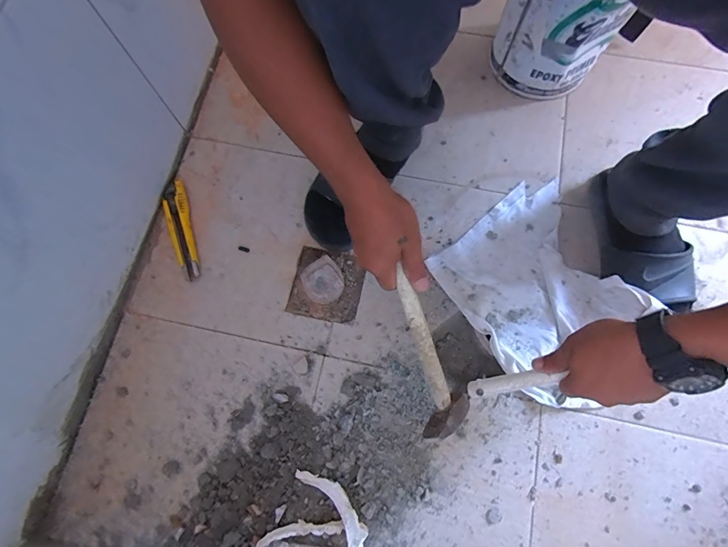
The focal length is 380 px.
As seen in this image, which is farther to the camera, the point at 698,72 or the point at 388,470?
the point at 698,72

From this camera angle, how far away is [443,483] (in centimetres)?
48.4

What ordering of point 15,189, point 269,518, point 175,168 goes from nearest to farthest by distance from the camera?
1. point 15,189
2. point 269,518
3. point 175,168

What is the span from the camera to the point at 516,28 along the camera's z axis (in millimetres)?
562

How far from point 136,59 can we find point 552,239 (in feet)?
2.04

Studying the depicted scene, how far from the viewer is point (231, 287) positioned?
56.2 cm

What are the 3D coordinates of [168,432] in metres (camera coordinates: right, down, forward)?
(-0.265, 0.215, 0.513)

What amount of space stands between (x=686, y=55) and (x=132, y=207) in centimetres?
94.5

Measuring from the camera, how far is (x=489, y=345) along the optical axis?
52.6 centimetres

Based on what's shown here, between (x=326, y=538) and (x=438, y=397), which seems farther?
(x=326, y=538)

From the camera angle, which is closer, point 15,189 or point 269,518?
point 15,189

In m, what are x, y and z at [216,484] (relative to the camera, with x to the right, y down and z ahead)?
(-0.190, 0.272, 0.488)

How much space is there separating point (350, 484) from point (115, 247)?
445mm

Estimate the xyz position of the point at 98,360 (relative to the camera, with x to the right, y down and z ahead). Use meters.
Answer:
(-0.371, 0.121, 0.529)

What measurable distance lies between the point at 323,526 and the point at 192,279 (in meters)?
0.38

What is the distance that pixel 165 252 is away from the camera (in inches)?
23.44

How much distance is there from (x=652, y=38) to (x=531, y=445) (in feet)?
2.33

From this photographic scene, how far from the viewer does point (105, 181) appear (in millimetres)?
488

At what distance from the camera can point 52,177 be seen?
16.43 inches

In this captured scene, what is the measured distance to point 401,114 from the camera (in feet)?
1.34

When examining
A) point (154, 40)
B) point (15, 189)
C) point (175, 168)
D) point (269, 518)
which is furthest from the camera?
point (175, 168)

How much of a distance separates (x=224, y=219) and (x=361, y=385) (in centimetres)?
32.7

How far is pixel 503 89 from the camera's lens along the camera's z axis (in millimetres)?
648
